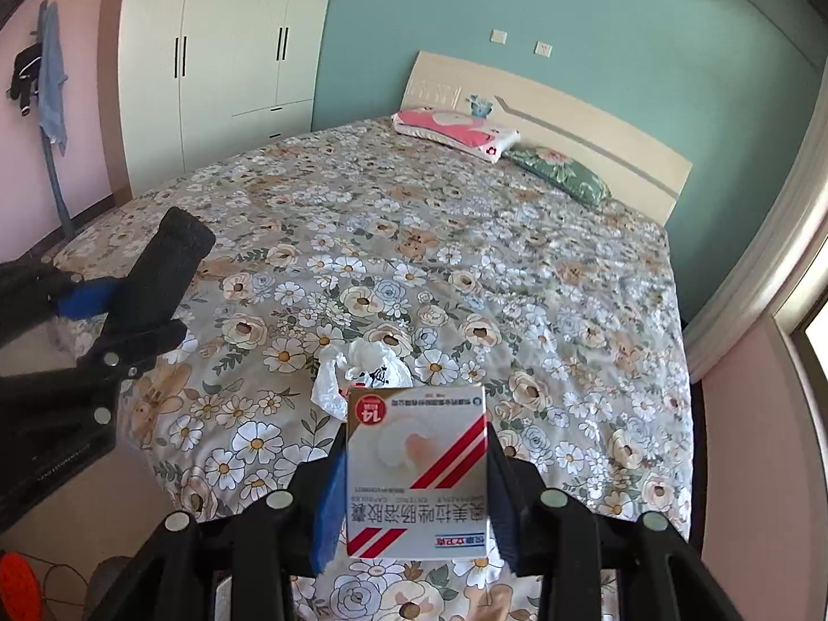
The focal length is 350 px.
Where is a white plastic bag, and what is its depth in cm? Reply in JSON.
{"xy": [369, 362], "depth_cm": 51.7}
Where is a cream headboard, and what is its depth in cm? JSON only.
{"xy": [642, 172], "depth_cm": 145.5}
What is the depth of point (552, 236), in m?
1.112
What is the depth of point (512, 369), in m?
0.657
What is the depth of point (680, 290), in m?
1.717
